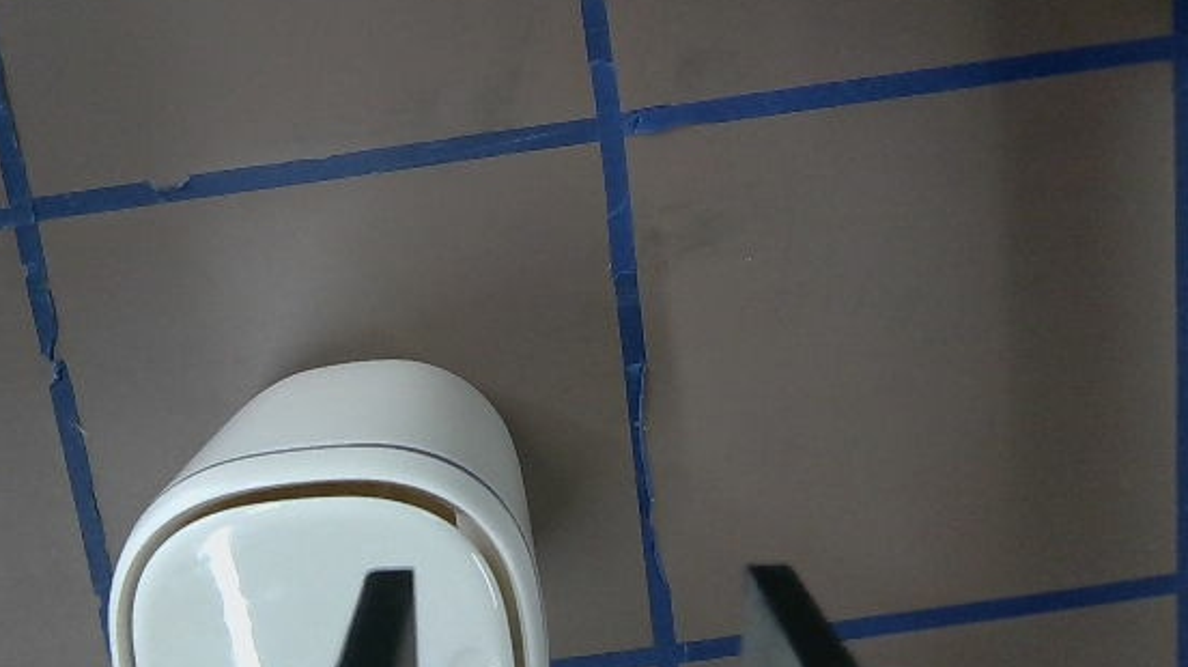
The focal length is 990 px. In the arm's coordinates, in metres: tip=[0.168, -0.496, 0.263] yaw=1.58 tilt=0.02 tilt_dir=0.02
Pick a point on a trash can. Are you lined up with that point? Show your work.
Trash can: at (319, 498)
Going straight down, the gripper lands at: (534, 326)
Gap right in the image ≈ -0.065 m
Gap up in the image ≈ -0.022 m
Image right, in the arm's axes = (cos(yaw), sin(yaw)) = (cos(1.58), sin(1.58)) = (-0.009, 1.000)
Image up, in the arm's axes = (-sin(yaw), cos(yaw)) = (-1.000, -0.009)
Move = gap right · image right + gap up · image up = -0.065 · (-0.009, 1.000) + (-0.022) · (-1.000, -0.009) = (0.023, -0.065) m
Target = tip + move = (0.168, -0.496) + (0.023, -0.065) = (0.191, -0.561) m
Distance to move = √(0.023² + (-0.065)²) = 0.069 m
Lined up (within 0.02 m)? 0.069 ≥ 0.02, so no
